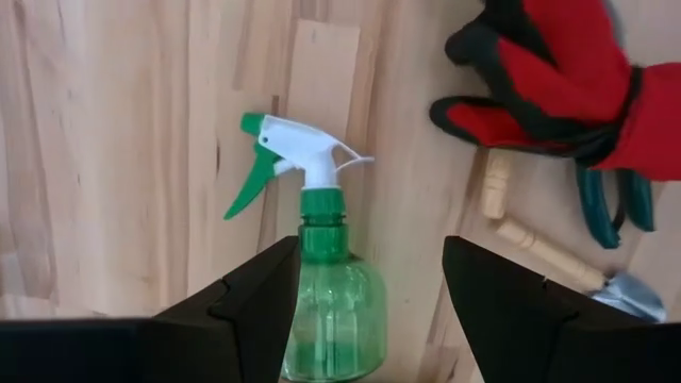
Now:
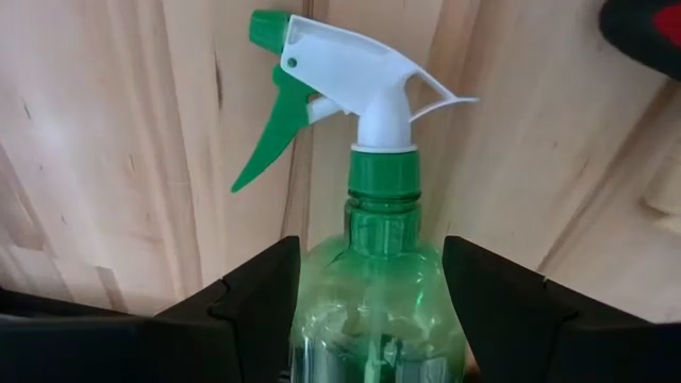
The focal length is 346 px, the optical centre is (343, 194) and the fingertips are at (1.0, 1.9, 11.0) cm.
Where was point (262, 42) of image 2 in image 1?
[247, 129]
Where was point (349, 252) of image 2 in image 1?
[304, 255]
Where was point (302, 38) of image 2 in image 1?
[271, 127]
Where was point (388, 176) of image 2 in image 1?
[325, 201]
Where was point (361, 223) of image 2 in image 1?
[309, 235]
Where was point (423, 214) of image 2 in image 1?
[350, 233]
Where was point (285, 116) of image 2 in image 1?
[261, 169]
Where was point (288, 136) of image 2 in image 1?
[263, 182]
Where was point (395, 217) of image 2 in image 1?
[330, 229]
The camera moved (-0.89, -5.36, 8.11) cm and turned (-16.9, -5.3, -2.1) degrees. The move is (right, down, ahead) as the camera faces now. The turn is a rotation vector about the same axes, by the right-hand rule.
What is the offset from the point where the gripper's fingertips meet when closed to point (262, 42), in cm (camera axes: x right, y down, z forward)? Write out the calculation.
In image 1: (247, 129)
Lens distortion: small
Corrected for the turn = (247, 129) rotated by (16.9, 5.3, 2.1) degrees = (277, 13)
Disparity in y = 13 - 42 = -29 px
Pixels from centre = 13 - 194 = -181 px
Depth = (focal length * move down - pixels from centre * move ahead) / disparity = (346 * (-5.36) - (-181) * 8.11) / (-29) = (-1854.56 - (-1467.91)) / (-29) = -386.65 / (-29) = 13.3 cm
Right of the camera = (x - centre x) * depth / focal length = (262 - 343) * 13.3 / 346 = -3.1 cm
Down from the camera = (y - centre y) * depth / focal length = (42 - 194) * 13.3 / 346 = -5.8 cm
From the fingertips = (right, down, depth) - fingertips = (-3.1, -5.8, 13.3) - (1.0, 1.9, 11.0) = (-4.1, -7.7, 2.3) cm
Between the fingers? no
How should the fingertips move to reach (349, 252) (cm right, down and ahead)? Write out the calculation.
In image 1: (304, 255)
Lens distortion: small
Corrected for the turn = (304, 255) rotated by (16.9, 5.3, 2.1) degrees = (336, 151)
Disparity in y = 151 - 252 = -101 px
Pixels from centre = 151 - 194 = -43 px
Depth = (focal length * move down - pixels from centre * move ahead) / disparity = (346 * (-5.36) - (-43) * 8.11) / (-101) = (-1854.56 - (-348.73)) / (-101) = -1505.83 / (-101) = 14.9 cm
Right of the camera = (x - centre x) * depth / focal length = (349 - 343) * 14.9 / 346 = 0.3 cm
Down from the camera = (y - centre y) * depth / focal length = (252 - 194) * 14.9 / 346 = 2.5 cm
From the fingertips = (right, down, depth) - fingertips = (0.3, 2.5, 14.9) - (1.0, 1.9, 11.0) = (-0.7, 0.6, 3.9) cm
Between the fingers? no
